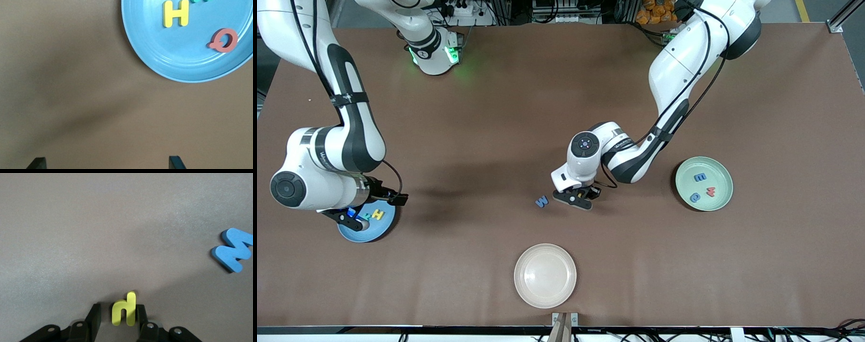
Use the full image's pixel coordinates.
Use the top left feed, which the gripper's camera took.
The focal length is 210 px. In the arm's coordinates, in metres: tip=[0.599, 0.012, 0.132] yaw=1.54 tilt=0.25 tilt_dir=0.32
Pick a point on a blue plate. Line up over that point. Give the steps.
Blue plate: pixel (142, 45)
Spot straight below the gripper: (104, 93)
Offset right in the picture ≈ 0.050 m
Offset up in the picture ≈ 0.069 m
Picture right, in the arm's axes = (cos(yaw), sin(yaw)) = (cos(1.54), sin(1.54)) = (0.031, 1.000)
Picture up, in the arm's axes = (-sin(yaw), cos(yaw)) = (-1.000, 0.031)
Move = offset right * picture right + offset up * picture up = 0.050 * (0.031, 1.000) + 0.069 * (-1.000, 0.031) = (-0.067, 0.052) m
Target = tip + move = (0.599, 0.012) + (-0.067, 0.052) = (0.532, 0.064) m
Length of the move = sqrt((-0.067)^2 + 0.052^2) = 0.085 m
Lined up before moving (within 0.02 m)? 0.085 >= 0.02, so no
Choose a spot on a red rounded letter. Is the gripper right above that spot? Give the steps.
Red rounded letter: pixel (224, 40)
Spot straight below the gripper: (104, 93)
Offset right in the picture ≈ 0.164 m
Offset up in the picture ≈ 0.070 m
Picture right, in the arm's axes = (cos(yaw), sin(yaw)) = (cos(1.54), sin(1.54)) = (0.031, 1.000)
Picture up, in the arm's axes = (-sin(yaw), cos(yaw)) = (-1.000, 0.031)
Move = offset right * picture right + offset up * picture up = 0.164 * (0.031, 1.000) + 0.070 * (-1.000, 0.031) = (-0.065, 0.166) m
Target = tip + move = (0.599, 0.012) + (-0.065, 0.166) = (0.534, 0.178) m
Length of the move = sqrt((-0.065)^2 + 0.166^2) = 0.178 m
Lined up (within 0.02 m)? 0.178 >= 0.02, so no
